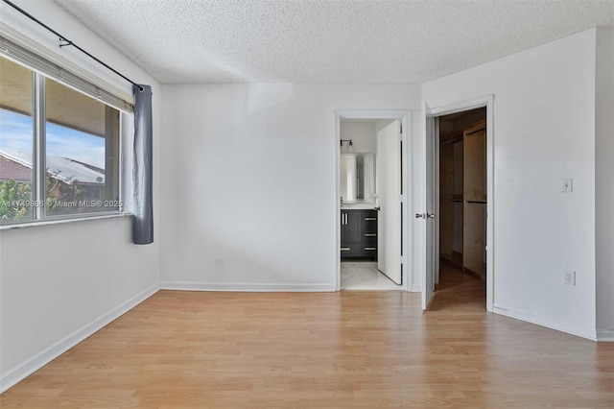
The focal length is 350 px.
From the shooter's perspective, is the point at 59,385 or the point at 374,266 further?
the point at 374,266

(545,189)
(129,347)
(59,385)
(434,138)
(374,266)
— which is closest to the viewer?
(59,385)

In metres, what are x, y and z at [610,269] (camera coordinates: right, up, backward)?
(2.32, -0.49, -2.66)

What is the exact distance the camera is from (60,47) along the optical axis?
237 cm

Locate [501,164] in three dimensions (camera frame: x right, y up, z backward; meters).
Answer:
(1.80, 0.37, -3.24)

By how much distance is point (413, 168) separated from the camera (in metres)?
4.01

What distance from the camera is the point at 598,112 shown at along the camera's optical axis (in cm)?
265

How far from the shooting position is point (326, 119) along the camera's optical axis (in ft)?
13.0

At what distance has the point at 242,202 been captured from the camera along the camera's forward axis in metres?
3.98

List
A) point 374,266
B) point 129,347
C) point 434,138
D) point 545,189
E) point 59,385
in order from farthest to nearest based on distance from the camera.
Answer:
point 374,266 > point 434,138 > point 545,189 > point 129,347 > point 59,385

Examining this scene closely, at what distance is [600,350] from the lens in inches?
96.0

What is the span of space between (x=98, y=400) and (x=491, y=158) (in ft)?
11.6

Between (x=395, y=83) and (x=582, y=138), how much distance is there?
6.20 feet

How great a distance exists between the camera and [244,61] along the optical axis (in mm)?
3328

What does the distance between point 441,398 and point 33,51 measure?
10.0 ft

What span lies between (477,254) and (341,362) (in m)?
3.39

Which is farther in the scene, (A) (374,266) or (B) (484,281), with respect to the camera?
(A) (374,266)

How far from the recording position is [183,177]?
13.1 ft

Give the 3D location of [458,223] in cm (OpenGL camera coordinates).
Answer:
(245, -30, -565)

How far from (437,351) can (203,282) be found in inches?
104

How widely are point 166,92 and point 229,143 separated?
939 millimetres

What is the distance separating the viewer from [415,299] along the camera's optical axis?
3654 mm

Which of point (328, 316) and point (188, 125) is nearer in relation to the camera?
point (328, 316)
